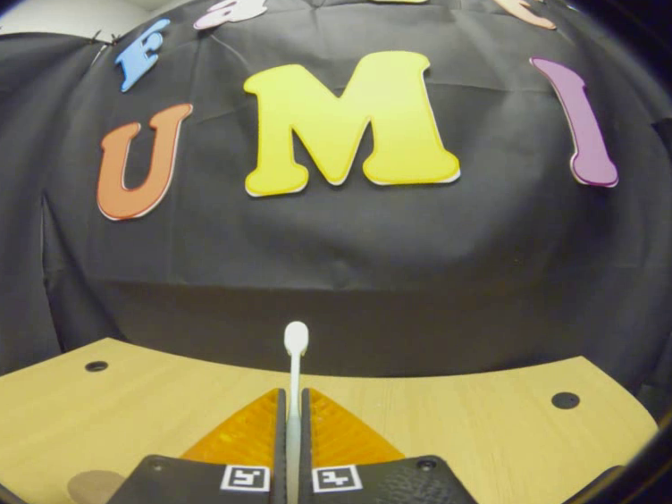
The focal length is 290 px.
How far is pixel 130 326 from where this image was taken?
495 mm

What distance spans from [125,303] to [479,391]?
0.706 metres

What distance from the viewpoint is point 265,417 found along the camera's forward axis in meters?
0.102

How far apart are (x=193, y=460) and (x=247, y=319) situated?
40.3 cm

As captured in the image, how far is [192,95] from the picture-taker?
19.60 inches

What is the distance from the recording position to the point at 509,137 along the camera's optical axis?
1.188ft

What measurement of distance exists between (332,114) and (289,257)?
0.283 m

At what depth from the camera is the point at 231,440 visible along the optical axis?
0.081 m

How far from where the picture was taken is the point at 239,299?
443 millimetres

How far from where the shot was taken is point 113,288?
495mm

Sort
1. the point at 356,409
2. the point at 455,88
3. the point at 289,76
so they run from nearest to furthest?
the point at 356,409
the point at 455,88
the point at 289,76

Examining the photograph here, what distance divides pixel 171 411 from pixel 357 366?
0.298 meters

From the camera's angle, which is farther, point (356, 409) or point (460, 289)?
point (460, 289)

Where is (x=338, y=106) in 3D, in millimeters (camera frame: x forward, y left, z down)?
(432, -13, -282)

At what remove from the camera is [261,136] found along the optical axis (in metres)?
0.460

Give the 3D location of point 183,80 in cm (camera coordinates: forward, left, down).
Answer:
(50.5, 34.6, -48.9)

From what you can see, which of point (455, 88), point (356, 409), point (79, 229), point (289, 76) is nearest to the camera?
point (356, 409)

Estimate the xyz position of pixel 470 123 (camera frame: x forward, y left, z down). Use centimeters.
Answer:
(38.1, -22.4, -23.4)

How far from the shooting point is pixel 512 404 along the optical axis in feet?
0.961

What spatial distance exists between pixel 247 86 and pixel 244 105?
0.183 ft

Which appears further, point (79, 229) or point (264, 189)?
point (79, 229)

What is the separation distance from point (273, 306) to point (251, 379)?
0.146 m

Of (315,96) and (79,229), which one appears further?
(79,229)
